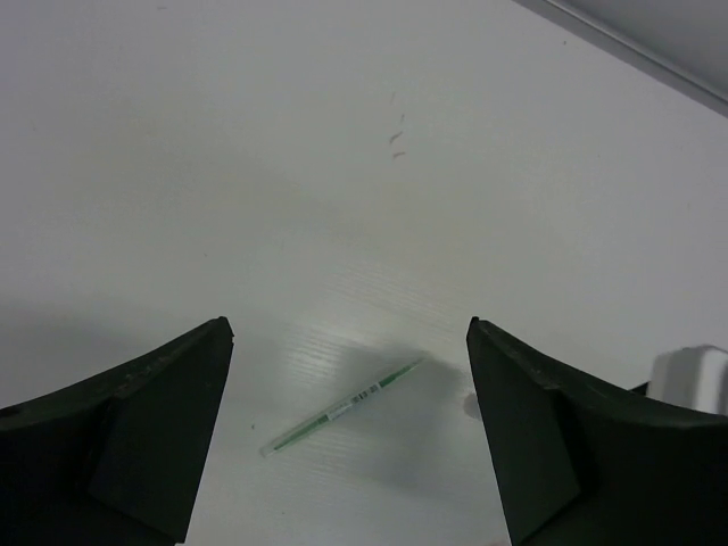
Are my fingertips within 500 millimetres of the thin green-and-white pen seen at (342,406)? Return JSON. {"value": true}
